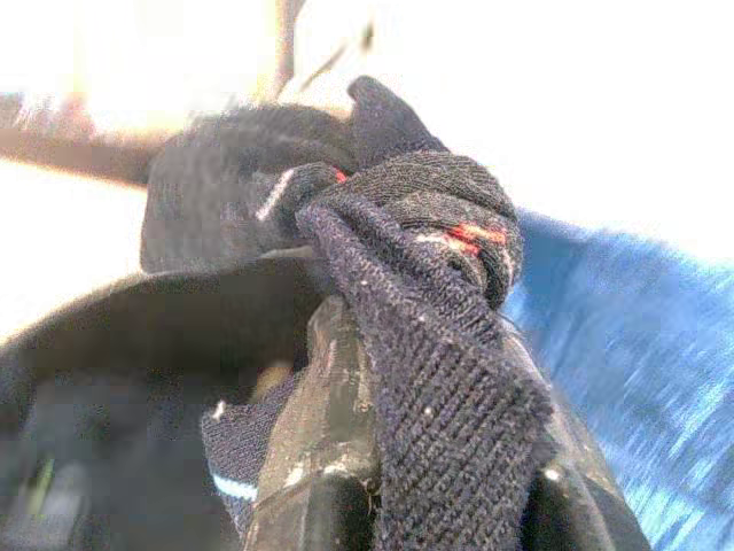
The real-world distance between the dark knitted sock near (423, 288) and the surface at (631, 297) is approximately 13.6 inches.
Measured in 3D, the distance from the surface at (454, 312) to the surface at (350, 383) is 0.6 inches.
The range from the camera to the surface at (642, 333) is 14.3 inches.
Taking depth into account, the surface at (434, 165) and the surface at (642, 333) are 13.8 inches apart.
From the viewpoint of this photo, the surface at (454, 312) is 2.4 inches away.
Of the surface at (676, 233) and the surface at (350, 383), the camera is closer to the surface at (350, 383).
